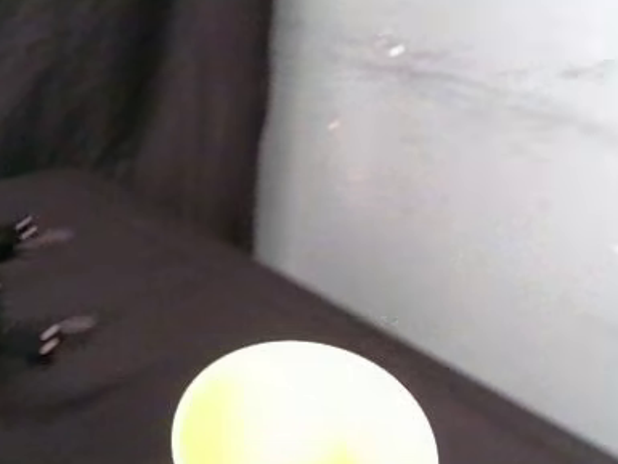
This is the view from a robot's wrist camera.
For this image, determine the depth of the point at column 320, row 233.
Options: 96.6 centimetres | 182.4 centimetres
96.6 centimetres
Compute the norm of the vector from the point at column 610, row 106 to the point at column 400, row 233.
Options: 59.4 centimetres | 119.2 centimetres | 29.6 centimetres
29.6 centimetres
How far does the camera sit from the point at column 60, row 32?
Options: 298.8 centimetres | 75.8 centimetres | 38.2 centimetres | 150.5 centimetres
75.8 centimetres
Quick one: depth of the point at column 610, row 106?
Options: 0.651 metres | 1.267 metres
0.651 metres
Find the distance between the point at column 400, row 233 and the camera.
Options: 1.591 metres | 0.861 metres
0.861 metres
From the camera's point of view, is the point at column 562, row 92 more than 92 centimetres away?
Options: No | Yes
No
